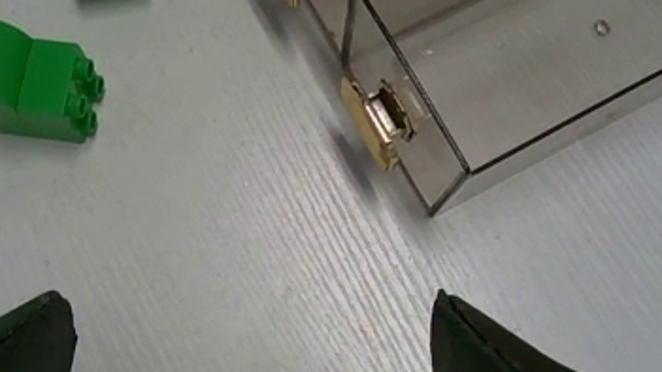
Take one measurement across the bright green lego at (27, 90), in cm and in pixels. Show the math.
Physical size ≈ 4.2 cm
Endpoints: (14, 133), (43, 39)
Size in pixels = √((43 − 14)² + (133 − 39)²) = 98 px
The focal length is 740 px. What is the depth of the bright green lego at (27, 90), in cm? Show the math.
Distance = focal length × physical size / size in pixels = 740 × 4.2 / 98 = 31.7 cm
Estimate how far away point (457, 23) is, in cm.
32.8
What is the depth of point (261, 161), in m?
0.316
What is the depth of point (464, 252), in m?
0.306
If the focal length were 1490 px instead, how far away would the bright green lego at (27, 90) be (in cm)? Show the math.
Distance = focal length × physical size / size in pixels = 1490 × 4.2 / 98 = 63.9 cm
